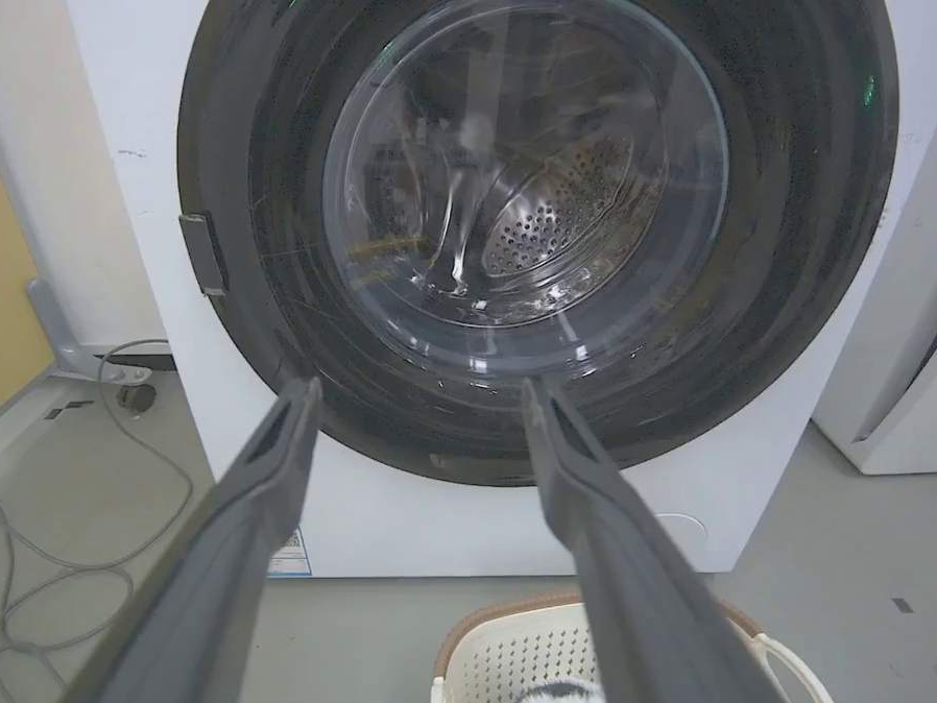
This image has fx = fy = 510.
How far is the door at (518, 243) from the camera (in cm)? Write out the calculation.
Real size ≈ 48.3 cm
Edge pixels: (188, 243), (868, 243)
Size in pixels = 868 − 188 = 680 px
Distance from the camera = focal length × real size ÷ size in pixels = 510 × 48.3 ÷ 680 = 36.2 cm
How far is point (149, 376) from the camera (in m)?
1.026
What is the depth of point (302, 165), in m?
0.367
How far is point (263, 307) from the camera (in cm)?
40.0
